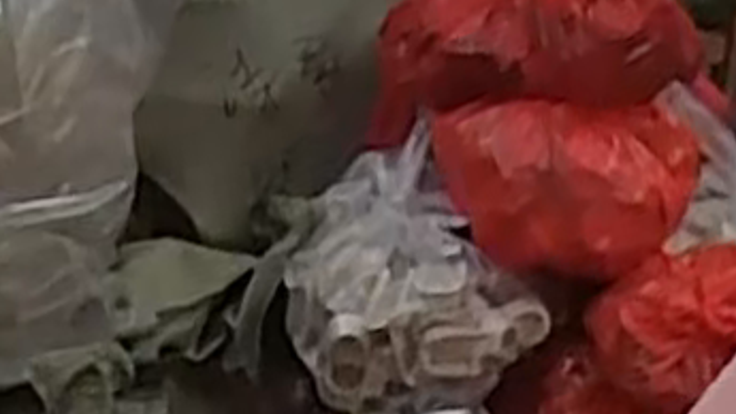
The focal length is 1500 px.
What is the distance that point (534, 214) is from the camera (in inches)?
49.34

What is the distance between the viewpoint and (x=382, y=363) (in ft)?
4.031

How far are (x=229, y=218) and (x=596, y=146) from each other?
386mm

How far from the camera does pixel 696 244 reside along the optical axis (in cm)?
133.1

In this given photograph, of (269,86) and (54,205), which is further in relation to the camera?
(269,86)

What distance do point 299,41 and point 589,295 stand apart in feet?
1.315

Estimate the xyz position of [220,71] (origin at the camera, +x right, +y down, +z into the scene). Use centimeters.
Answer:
(-14.0, -12.8, 141.7)

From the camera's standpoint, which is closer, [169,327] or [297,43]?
[169,327]

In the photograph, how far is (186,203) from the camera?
1.422 metres

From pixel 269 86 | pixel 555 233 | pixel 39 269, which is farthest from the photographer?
pixel 269 86

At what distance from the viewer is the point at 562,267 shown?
1275mm

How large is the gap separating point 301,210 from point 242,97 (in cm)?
15.2

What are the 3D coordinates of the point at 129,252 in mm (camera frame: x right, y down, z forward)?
(-202, 39, 1266)

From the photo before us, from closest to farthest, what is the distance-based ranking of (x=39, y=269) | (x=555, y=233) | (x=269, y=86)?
(x=39, y=269), (x=555, y=233), (x=269, y=86)

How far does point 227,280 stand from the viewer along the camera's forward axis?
1298mm

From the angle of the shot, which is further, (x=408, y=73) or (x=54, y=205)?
(x=408, y=73)

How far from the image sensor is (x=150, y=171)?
137.2 centimetres

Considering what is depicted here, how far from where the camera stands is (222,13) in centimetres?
145.2

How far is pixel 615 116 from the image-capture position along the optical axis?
4.275ft

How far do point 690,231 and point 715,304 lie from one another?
139mm

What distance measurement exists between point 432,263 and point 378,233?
0.071 m

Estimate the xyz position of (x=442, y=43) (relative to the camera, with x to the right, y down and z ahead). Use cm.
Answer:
(6.6, -14.5, 133.2)

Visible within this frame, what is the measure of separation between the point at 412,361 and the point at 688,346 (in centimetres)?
21.7
